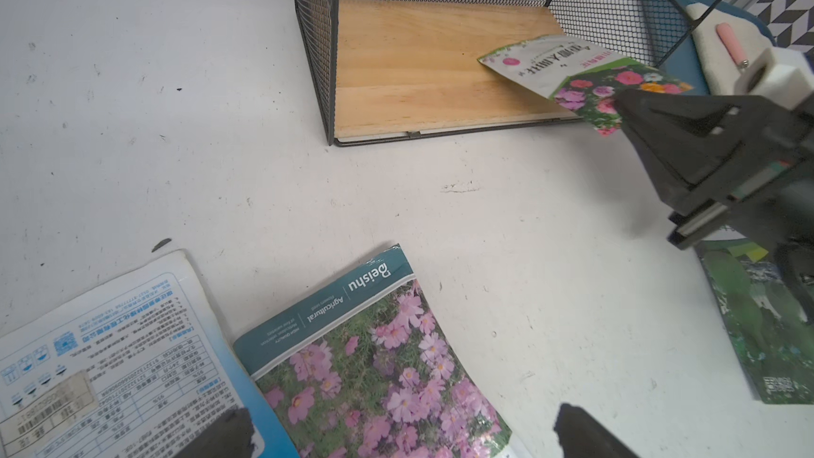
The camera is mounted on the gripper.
Q: Need to align with the green packet @ (576,73): what's my horizontal and vertical correction (meters)?
A: Move 0.168 m to the right and 0.077 m up to align with the green packet @ (576,73).
Q: what's the forward distance to the green packet @ (576,73) from the fingertips along the approach axis
(in meters)
A: Estimated 0.245 m.
